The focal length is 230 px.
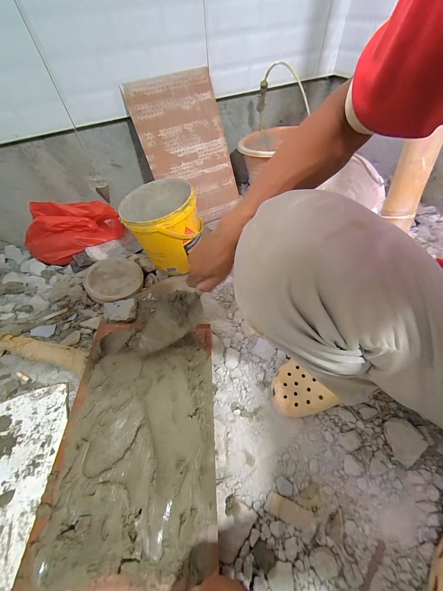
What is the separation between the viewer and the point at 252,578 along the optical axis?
0.335 metres

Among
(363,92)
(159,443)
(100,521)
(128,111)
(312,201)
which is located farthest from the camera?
(128,111)

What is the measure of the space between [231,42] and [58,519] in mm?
1084

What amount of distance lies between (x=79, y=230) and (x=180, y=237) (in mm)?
367

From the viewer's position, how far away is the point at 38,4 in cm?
48.8

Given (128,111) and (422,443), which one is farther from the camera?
(128,111)

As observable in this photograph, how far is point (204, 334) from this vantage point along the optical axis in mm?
541

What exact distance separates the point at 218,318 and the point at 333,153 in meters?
0.407

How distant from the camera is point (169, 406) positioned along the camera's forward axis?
422mm

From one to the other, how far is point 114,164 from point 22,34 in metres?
0.306

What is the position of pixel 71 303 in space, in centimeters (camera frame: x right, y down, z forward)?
(-40.5, 2.1, 62.4)

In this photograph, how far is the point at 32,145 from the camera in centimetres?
63.8

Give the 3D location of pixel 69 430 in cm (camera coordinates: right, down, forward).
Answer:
(-25.5, 22.8, 39.0)

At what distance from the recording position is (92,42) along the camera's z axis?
596 millimetres

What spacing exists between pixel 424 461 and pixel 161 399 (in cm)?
48.0

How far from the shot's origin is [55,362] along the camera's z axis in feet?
1.568

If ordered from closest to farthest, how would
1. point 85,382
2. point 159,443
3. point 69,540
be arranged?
point 69,540 → point 159,443 → point 85,382

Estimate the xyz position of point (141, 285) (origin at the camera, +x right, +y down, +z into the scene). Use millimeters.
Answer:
(-226, -28, 658)

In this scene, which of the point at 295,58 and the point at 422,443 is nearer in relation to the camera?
the point at 422,443

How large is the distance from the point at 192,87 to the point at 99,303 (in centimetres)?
66.7

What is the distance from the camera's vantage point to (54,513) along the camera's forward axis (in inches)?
12.13

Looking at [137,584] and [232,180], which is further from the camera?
[232,180]

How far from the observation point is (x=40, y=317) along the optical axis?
59.2 centimetres
